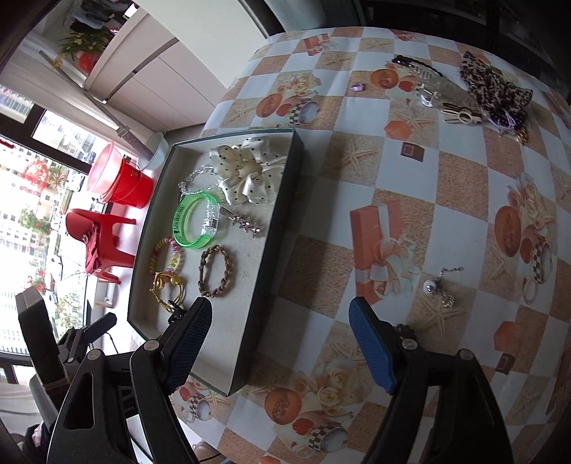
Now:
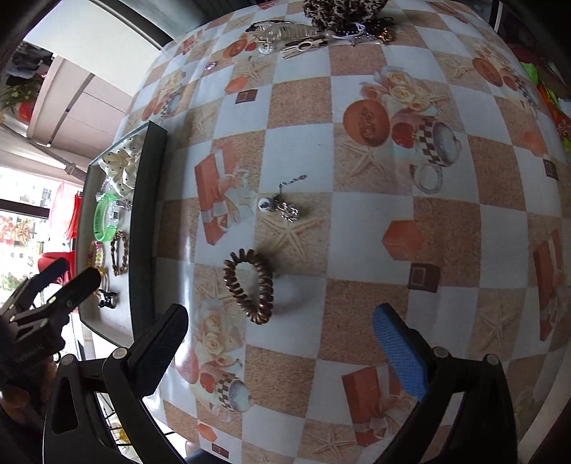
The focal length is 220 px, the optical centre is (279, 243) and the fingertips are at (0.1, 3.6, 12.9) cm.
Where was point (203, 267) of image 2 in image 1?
[345, 326]
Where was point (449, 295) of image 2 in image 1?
[512, 377]
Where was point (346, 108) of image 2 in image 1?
[497, 211]
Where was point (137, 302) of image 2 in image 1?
[246, 344]
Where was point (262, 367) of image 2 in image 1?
[372, 420]
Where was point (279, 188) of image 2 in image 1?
[441, 273]
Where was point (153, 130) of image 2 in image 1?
[295, 141]
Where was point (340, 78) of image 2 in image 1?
[494, 173]
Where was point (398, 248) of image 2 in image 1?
[499, 341]
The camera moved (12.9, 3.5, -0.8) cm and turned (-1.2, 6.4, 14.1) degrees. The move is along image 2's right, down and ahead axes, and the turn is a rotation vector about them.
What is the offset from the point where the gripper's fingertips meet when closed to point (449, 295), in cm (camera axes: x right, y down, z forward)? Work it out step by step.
In image 1: (512, 377)
Lens distortion: too large to triangulate
Depth by eye: about 12.6 cm
Right of the camera: about 12.8 cm
Down from the camera: about 3.9 cm
From the fingertips = (right, down, depth) - fingertips = (12.8, 3.9, 12.6) - (0.1, 3.6, 12.9) = (12.7, 0.3, -0.3) cm
If I closed now, would that point be between the fingertips? no
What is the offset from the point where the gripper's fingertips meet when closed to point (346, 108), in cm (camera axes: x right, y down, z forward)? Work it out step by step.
In image 1: (497, 211)
Lens distortion: too large to triangulate
Depth by eye: about 16.6 cm
Right of the camera: about 6.1 cm
Down from the camera: about -12.3 cm
From the fingertips = (right, down, depth) - fingertips = (6.1, -12.3, 16.6) - (0.1, 3.6, 12.9) = (6.0, -15.9, 3.7) cm
If I closed now, would that point be between the fingertips? no
